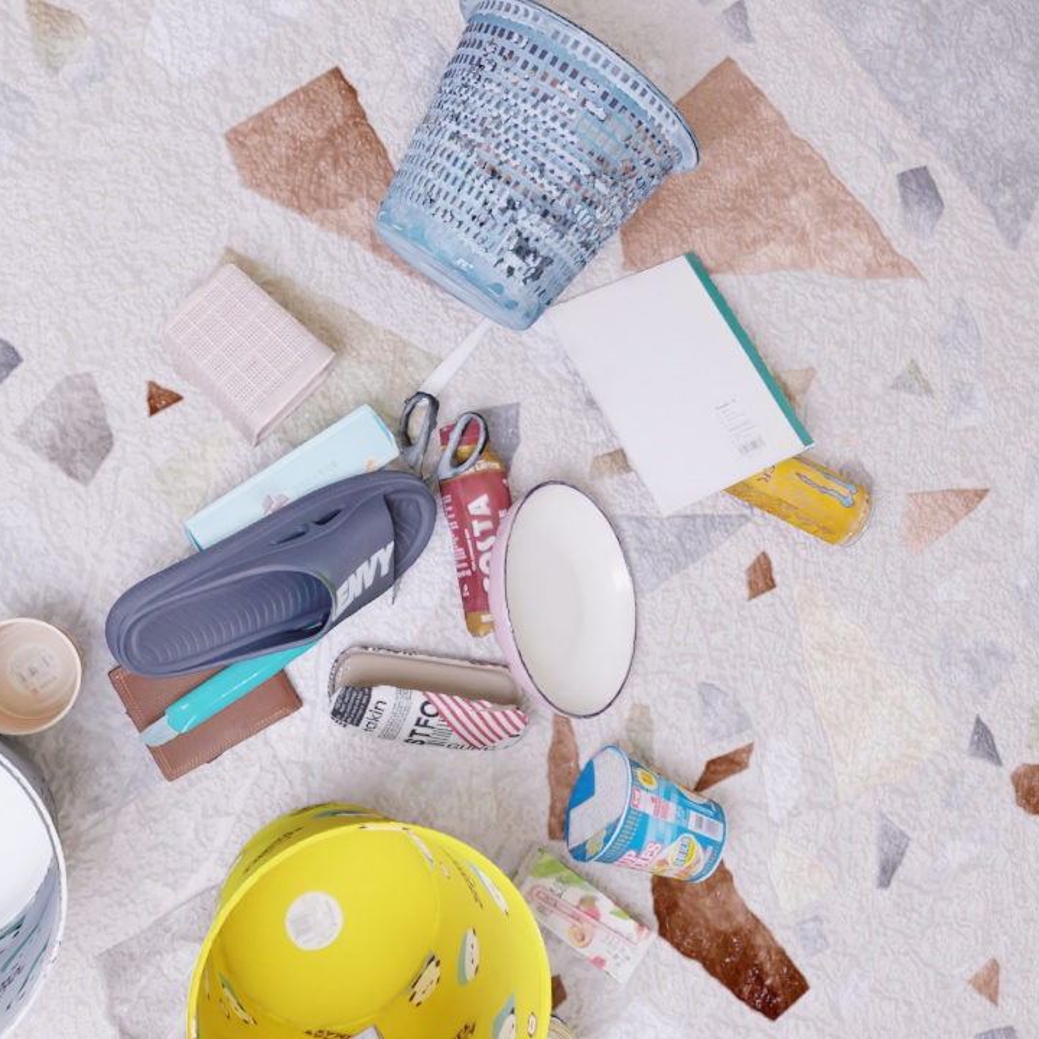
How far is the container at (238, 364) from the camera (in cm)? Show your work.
Opposite edges: (190, 293), (300, 404)
Physical span ≈ 12.2 cm
Span in pixels = √((300 − 190)² + (404 − 293)²) = 156 px
Focal length ≈ 1320 px
Depth = focal length × physical span ÷ span in pixels = 1320 × 12.2 ÷ 156 = 103.2 cm
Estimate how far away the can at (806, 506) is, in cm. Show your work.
Opposite edges: (752, 475), (862, 531)
Physical span ≈ 10.8 cm
Span in pixels = √((862 − 752)² + (531 − 475)²) = 123 px
Depth = focal length × physical span ÷ span in pixels = 1320 × 10.8 ÷ 123 = 115.9 cm
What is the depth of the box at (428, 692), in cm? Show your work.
Opposite edges: (328, 687), (526, 712)
Physical span ≈ 16.3 cm
Span in pixels = √((526 − 328)² + (712 − 687)²) = 200 px
Depth = focal length × physical span ÷ span in pixels = 1320 × 16.3 ÷ 200 = 107.6 cm
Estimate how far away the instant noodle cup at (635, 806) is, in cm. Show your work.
Opposite edges: (570, 798), (727, 827)
Physical span ≈ 13.2 cm
Span in pixels = √((727 − 570)² + (827 − 798)²) = 160 px
Depth = focal length × physical span ÷ span in pixels = 1320 × 13.2 ÷ 160 = 108.9 cm
